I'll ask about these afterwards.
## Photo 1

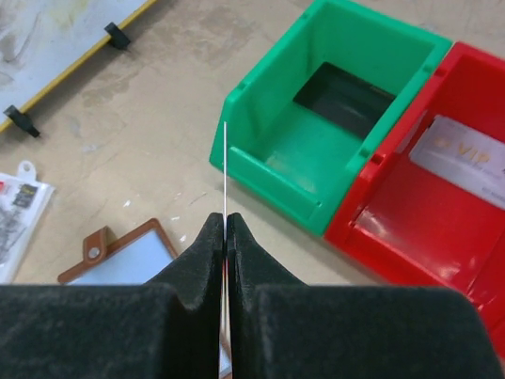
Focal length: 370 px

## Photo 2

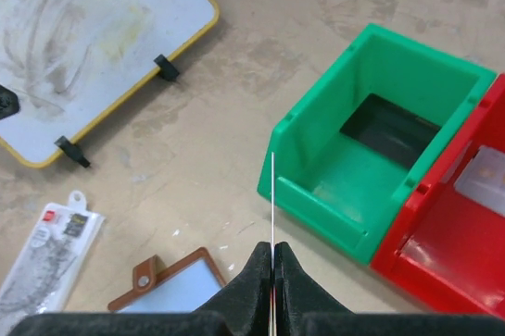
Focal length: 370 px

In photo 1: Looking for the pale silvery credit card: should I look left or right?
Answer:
Right
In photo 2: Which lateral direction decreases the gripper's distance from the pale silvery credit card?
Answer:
Right
